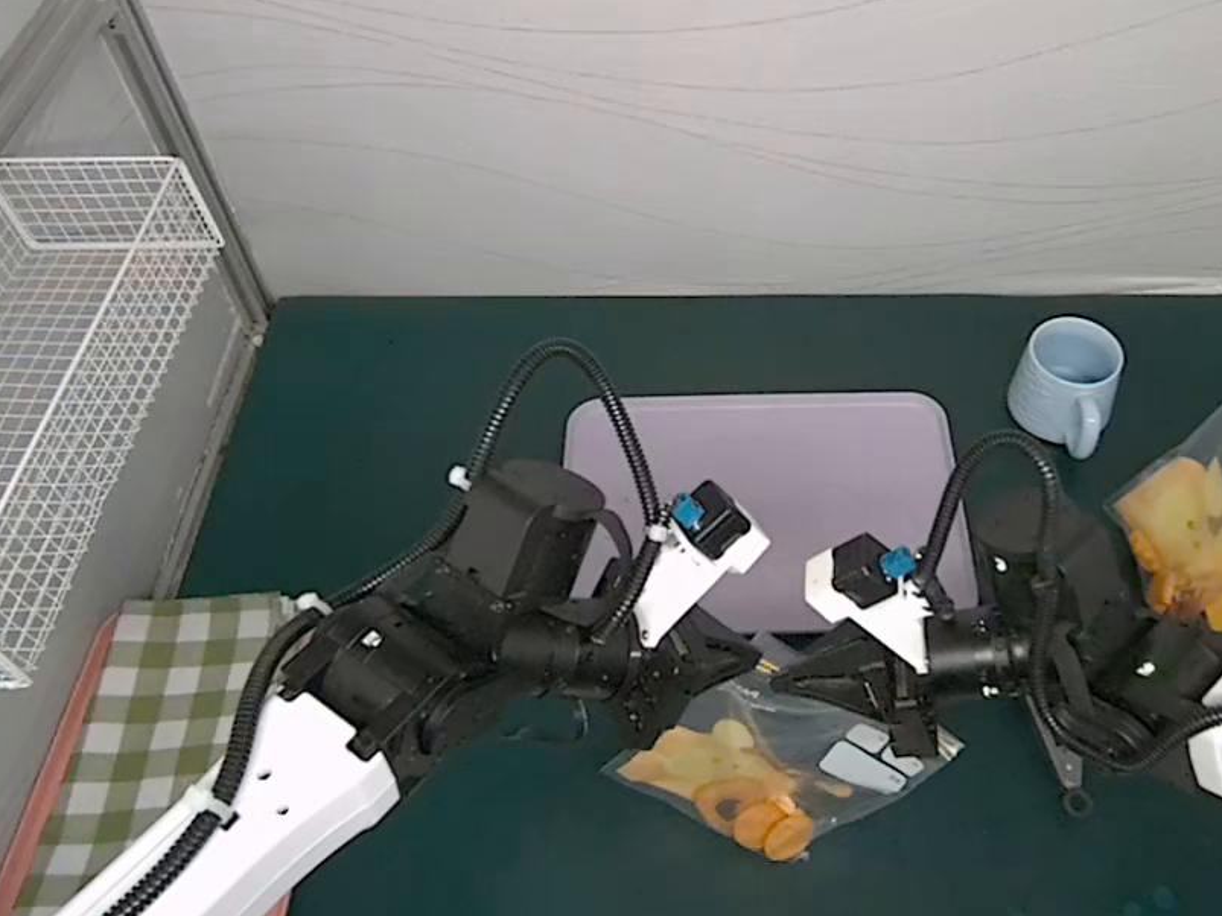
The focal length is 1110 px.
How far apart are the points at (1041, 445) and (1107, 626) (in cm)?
51.7
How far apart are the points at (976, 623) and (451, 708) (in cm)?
32.0
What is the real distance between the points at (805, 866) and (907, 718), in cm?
27.8
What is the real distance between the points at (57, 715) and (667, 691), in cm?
60.4
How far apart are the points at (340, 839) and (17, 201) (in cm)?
57.2
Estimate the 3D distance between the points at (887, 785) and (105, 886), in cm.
50.5
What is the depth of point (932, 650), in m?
0.671
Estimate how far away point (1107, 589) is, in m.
0.619
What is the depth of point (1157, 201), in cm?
114.5
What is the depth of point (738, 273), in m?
1.256
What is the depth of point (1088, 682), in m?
0.618
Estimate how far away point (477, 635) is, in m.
0.553
